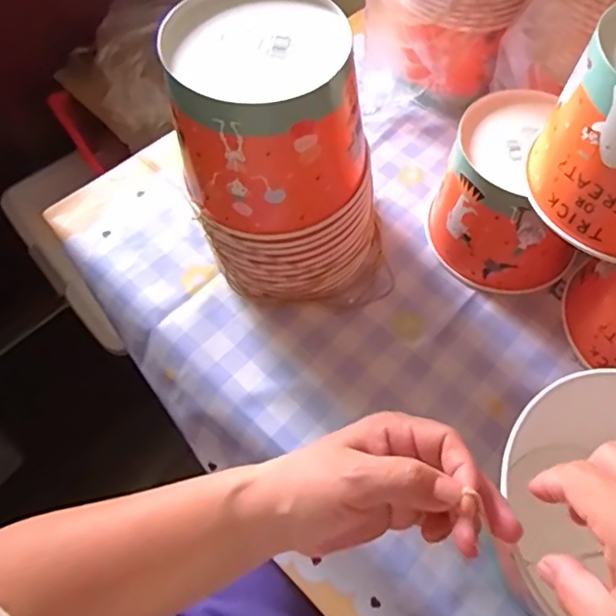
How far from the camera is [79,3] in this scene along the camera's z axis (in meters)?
0.990

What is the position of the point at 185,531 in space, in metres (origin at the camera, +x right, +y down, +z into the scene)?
(-0.063, 0.119, 0.347)

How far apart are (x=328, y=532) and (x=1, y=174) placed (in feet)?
3.387

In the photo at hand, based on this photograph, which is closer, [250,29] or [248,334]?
[250,29]

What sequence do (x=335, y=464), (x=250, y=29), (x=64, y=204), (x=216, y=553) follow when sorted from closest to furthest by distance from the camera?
(x=335, y=464)
(x=216, y=553)
(x=250, y=29)
(x=64, y=204)

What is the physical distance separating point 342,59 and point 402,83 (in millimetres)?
319

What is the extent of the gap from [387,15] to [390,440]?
1.555 ft

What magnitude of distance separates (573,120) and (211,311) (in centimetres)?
36.8

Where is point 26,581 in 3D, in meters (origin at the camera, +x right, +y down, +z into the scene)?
(-0.146, 0.142, 0.359)

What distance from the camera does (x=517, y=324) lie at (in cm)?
52.6

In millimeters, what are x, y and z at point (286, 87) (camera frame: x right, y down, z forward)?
(-13, -145, 357)

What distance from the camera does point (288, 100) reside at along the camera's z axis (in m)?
0.353

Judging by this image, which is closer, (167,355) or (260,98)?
(260,98)

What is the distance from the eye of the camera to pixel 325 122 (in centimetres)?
38.3

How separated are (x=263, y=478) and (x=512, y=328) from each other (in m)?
0.296

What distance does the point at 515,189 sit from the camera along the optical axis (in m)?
0.433

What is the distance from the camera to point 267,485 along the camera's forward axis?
1.104ft

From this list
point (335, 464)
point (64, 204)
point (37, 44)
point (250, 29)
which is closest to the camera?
point (335, 464)

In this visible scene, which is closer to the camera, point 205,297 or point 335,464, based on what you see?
point 335,464

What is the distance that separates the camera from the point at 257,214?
44.7cm

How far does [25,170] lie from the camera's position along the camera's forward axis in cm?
113.5

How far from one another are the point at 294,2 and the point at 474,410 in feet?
1.205

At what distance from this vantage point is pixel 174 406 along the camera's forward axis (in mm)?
561
